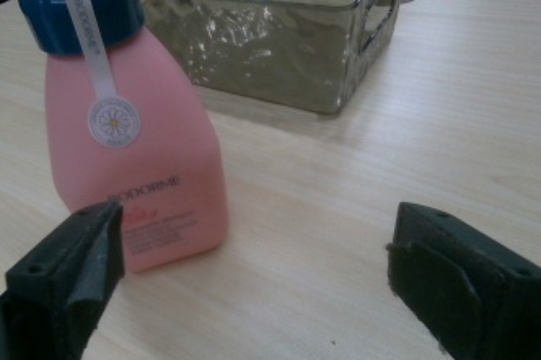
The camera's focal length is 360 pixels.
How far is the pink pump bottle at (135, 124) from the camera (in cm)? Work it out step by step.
Physical size: about 6.1 cm
Opposite edges: (50, 141), (205, 111)
Size in the image = sqrt((205 - 50)^2 + (141 - 111)^2) = 158 px
Distance = focal length * physical size / size in the image = 360 * 6.1 / 158 = 13.9 cm
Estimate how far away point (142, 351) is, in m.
0.158
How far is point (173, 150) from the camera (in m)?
0.137
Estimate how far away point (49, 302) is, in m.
0.063
